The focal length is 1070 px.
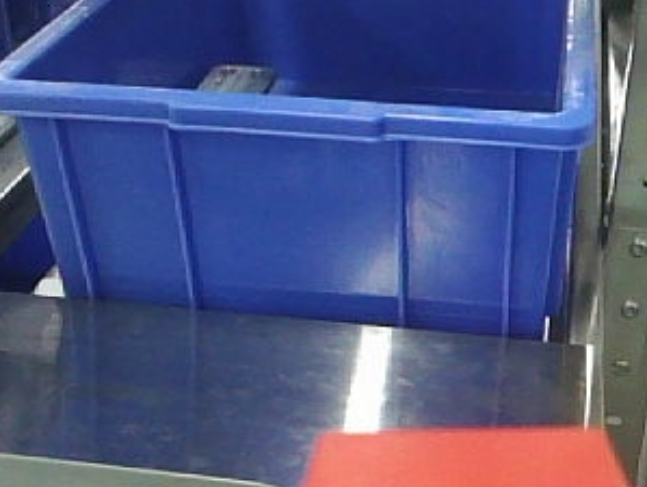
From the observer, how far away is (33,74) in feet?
2.183

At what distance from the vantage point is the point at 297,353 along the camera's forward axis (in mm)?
616

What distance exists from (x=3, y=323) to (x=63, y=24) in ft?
0.646

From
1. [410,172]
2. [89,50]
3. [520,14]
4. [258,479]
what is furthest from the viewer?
[520,14]

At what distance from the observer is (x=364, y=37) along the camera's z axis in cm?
102.7

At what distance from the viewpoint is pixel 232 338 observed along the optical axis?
634mm

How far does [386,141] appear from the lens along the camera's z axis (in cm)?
60.0

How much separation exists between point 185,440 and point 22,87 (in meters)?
0.228

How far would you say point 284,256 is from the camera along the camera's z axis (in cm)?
65.6

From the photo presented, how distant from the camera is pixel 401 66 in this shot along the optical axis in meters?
1.029

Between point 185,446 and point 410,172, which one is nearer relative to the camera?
point 185,446

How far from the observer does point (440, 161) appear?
600mm

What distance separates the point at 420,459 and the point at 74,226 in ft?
1.947

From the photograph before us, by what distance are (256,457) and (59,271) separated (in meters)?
0.233

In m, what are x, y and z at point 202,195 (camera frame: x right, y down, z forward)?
(-0.070, -0.027, 0.644)

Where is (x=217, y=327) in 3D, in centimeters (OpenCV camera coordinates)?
(-6.2, 5.1, 64.8)

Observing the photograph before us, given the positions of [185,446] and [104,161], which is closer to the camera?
[185,446]

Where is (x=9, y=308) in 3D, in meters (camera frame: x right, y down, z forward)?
(-0.186, 0.040, 0.675)

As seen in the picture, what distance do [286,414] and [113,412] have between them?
0.289 ft

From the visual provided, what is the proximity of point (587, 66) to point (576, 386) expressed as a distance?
7.91 inches

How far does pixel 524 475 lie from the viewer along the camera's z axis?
0.318 feet

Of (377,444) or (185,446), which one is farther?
(185,446)

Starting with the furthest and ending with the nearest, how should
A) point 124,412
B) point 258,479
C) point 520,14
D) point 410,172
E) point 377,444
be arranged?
point 520,14 → point 410,172 → point 124,412 → point 258,479 → point 377,444
